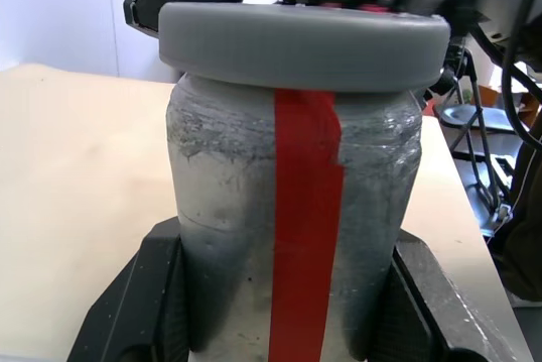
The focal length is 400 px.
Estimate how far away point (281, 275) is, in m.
0.07
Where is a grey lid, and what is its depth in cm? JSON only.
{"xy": [277, 46], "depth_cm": 5.7}
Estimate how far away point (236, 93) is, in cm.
6.1
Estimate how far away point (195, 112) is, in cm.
6.3
